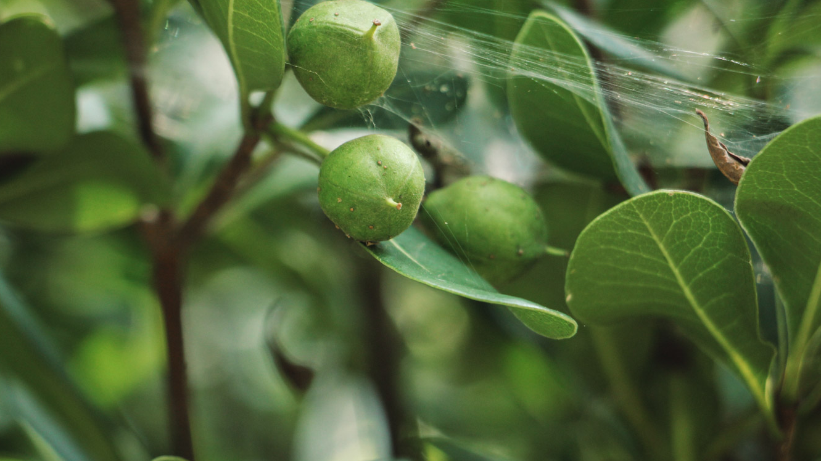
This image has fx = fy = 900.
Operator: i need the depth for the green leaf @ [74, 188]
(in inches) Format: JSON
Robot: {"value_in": 8.2}
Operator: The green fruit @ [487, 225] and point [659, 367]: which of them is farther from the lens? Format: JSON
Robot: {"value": "point [659, 367]"}
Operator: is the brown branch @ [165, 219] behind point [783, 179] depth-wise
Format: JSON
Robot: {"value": true}
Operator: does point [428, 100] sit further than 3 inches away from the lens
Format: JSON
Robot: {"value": true}
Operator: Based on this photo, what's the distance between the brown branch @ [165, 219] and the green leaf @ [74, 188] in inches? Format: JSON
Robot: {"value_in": 0.9}
